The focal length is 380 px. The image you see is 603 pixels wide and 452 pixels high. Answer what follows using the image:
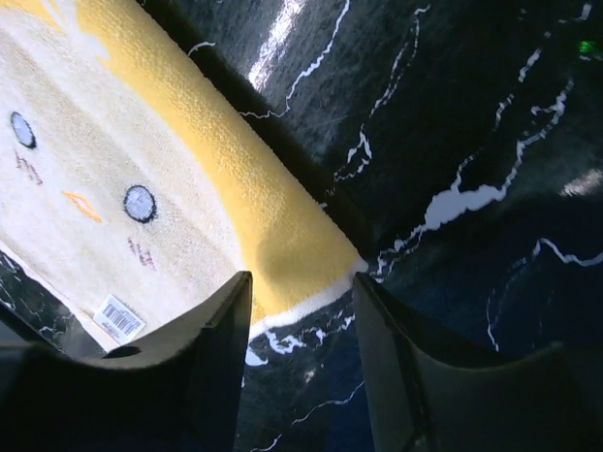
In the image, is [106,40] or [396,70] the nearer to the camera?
[396,70]

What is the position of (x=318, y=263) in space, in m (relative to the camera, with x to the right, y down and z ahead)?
(0.007, 0.016, 0.159)

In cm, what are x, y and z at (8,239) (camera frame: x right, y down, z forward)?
(-20.5, 0.9, 26.5)

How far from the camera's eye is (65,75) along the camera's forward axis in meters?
0.165

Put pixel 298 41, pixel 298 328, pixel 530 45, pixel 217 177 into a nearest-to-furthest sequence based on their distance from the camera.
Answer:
pixel 530 45
pixel 298 41
pixel 217 177
pixel 298 328

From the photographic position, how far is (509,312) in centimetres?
14.4

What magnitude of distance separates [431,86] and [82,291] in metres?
0.250

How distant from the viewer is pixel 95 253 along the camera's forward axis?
0.226 m

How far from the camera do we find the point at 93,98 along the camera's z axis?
0.541 ft

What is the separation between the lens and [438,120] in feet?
0.397

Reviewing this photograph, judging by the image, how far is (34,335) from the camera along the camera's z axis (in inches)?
14.38

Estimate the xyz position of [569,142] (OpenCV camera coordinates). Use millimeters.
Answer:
(78, -25, 109)

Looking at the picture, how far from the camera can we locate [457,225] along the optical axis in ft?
0.445

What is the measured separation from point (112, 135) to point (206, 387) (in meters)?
0.135

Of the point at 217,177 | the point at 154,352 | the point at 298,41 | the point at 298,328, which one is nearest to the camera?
the point at 154,352

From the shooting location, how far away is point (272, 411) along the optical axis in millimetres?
252

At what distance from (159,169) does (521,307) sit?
160mm

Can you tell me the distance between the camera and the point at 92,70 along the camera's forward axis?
0.517 feet

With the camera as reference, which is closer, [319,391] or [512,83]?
[512,83]

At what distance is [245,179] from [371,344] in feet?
0.258

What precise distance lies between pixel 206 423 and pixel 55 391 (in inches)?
1.88

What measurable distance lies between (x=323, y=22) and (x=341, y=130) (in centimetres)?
3.5

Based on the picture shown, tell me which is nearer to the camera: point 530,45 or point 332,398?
point 530,45
